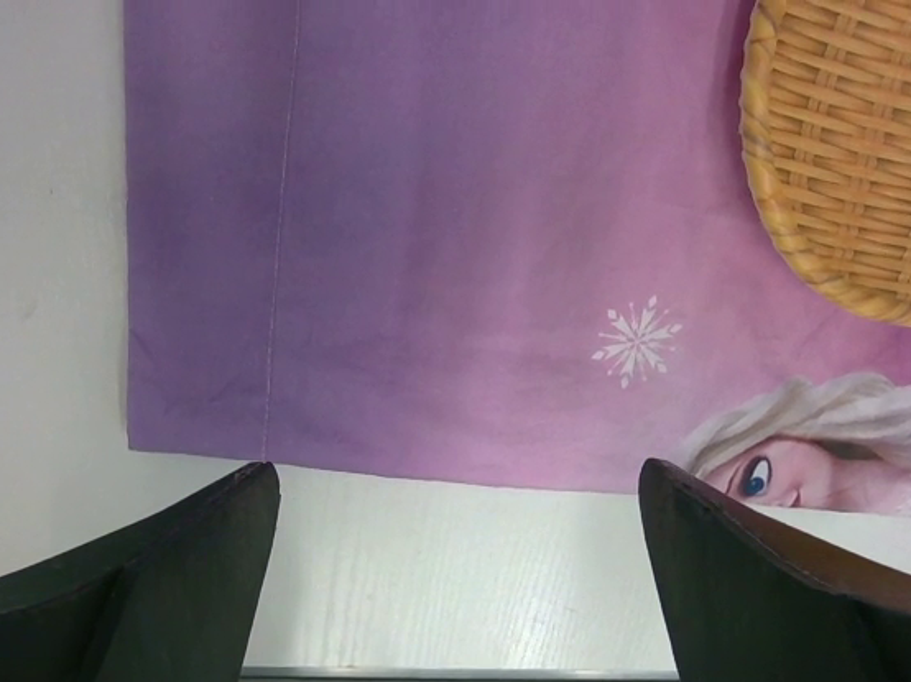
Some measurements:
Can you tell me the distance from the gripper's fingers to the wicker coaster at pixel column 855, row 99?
Roughly 19 cm

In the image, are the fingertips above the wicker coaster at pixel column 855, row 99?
No

